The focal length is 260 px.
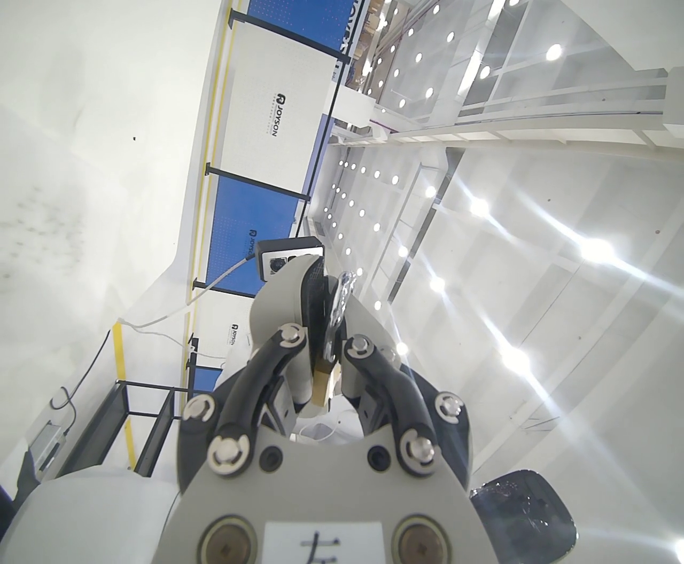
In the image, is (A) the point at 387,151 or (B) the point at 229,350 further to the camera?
(A) the point at 387,151

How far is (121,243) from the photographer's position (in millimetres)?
347

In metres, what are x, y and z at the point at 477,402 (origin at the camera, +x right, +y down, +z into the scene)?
(2.413, 2.011, 4.152)

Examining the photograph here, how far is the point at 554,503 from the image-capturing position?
1.392ft

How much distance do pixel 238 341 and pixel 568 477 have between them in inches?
192.58

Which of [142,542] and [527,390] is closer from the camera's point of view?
[142,542]

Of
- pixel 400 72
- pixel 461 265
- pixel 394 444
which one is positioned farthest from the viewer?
pixel 400 72

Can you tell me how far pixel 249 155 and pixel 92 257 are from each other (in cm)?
285.5

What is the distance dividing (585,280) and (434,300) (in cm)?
232.9

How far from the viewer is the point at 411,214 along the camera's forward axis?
225.49 inches

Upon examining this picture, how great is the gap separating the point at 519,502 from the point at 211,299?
3767 mm

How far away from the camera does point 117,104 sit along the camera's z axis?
0.260m

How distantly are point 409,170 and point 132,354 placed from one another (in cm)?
602.3

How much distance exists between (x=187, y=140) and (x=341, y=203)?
7731 mm

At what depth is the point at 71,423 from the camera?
134.1 centimetres

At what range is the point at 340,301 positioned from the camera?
11.4 centimetres

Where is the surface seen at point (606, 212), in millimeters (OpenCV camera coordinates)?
(3470, -873, 2982)

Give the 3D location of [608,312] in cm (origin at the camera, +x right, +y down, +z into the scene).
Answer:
(340.0, 38.3, 290.6)

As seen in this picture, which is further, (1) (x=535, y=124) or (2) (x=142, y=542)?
(1) (x=535, y=124)

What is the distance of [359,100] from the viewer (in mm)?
5141

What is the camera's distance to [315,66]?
94.21 inches

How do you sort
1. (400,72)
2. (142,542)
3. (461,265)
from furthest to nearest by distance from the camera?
(400,72), (461,265), (142,542)

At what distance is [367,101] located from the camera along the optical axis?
516.7 cm
